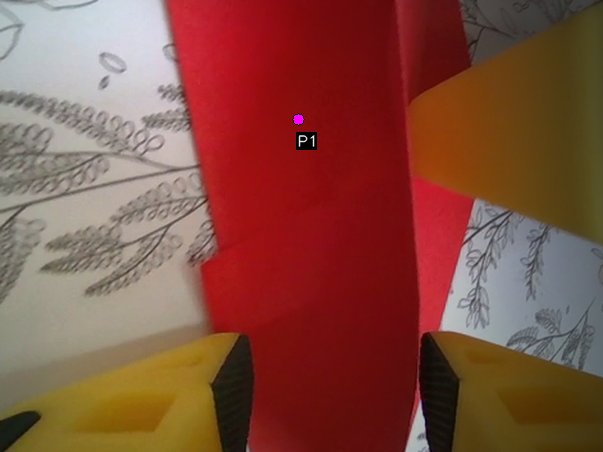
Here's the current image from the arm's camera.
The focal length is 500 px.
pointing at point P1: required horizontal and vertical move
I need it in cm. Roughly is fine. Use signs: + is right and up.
[-1, +4]
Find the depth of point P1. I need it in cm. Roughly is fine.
11
